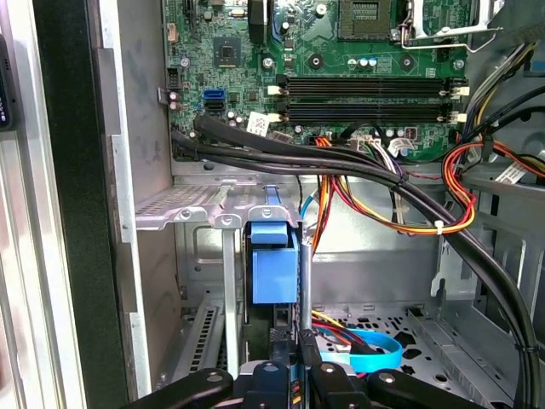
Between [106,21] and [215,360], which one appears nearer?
[106,21]

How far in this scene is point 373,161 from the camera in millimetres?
235

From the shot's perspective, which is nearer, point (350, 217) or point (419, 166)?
point (419, 166)

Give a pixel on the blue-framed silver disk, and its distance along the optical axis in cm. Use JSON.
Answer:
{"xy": [274, 265], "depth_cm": 15.6}

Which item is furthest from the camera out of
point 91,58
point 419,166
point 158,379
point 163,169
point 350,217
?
point 350,217

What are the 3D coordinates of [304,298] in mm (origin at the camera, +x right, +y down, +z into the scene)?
(16, 46, 170)

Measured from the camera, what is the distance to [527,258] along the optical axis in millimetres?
215

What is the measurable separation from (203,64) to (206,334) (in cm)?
21.5

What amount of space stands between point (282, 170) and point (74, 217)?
0.122 metres

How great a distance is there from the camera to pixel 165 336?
0.248 meters

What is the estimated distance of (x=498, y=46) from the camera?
27.1 centimetres

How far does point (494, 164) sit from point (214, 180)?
24.0 centimetres

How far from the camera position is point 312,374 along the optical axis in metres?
0.109

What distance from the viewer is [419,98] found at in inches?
10.94

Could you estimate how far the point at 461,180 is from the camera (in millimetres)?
278

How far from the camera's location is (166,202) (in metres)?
0.208

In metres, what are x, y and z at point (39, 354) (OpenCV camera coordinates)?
(-0.232, 0.146, 0.332)

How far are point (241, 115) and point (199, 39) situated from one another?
67 millimetres
